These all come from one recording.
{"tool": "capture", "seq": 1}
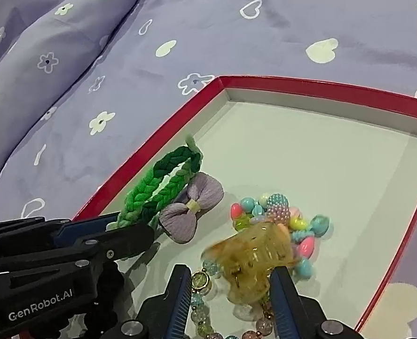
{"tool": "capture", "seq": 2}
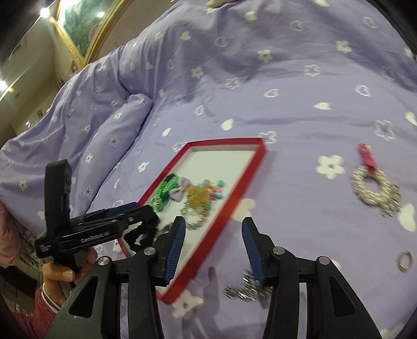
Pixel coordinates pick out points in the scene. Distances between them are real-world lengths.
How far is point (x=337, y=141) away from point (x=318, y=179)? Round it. 8 cm
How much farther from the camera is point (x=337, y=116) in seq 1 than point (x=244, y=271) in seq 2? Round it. 5 cm
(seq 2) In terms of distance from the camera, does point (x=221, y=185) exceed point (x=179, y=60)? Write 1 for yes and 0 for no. 0
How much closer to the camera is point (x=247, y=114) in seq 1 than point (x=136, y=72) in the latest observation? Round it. 34 cm
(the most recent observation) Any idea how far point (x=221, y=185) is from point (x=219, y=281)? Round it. 15 cm
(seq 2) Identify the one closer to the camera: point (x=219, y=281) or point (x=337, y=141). point (x=219, y=281)
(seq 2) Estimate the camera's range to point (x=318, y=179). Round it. 18 cm
